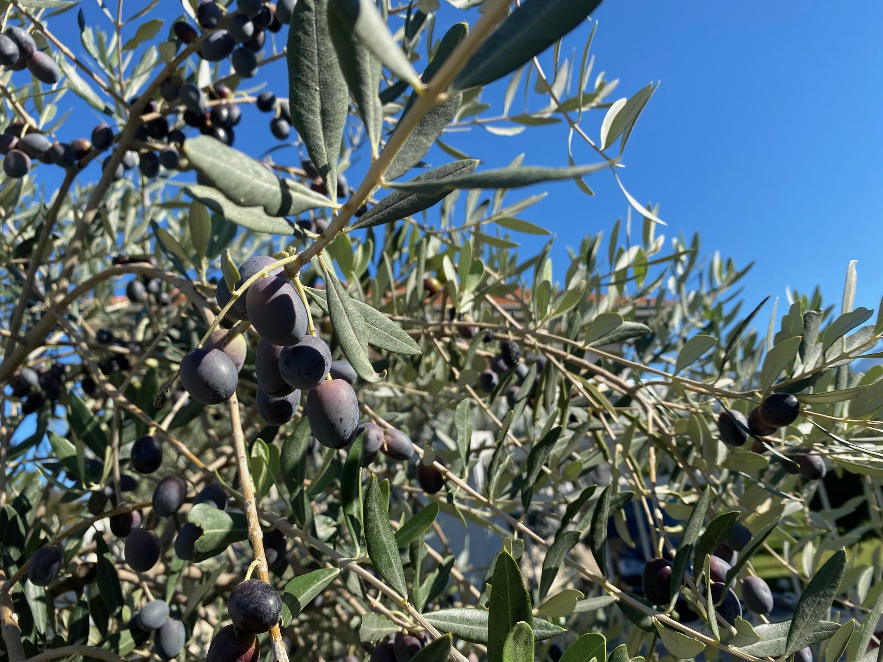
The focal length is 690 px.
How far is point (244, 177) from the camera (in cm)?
18.4
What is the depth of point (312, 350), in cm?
23.9
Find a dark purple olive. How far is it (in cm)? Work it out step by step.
Location: (254, 607)
Edges: (230, 596), (280, 617)
Apparent size = sqrt((280 - 230)**2 + (617 - 596)**2) = 54 px
Actual size ~ 1.8 cm
Distance from the camera = focal length * actual size / apparent size = 690 * 1.8 / 54 = 23.0 cm
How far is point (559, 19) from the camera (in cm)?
16.2
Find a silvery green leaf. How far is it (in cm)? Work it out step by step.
Location: (499, 178)
Edges: (393, 187), (609, 164)
Apparent size = sqrt((609 - 393)**2 + (187 - 164)**2) = 217 px
Actual size ~ 5.3 cm
Distance from the camera = focal length * actual size / apparent size = 690 * 5.3 / 217 = 16.9 cm
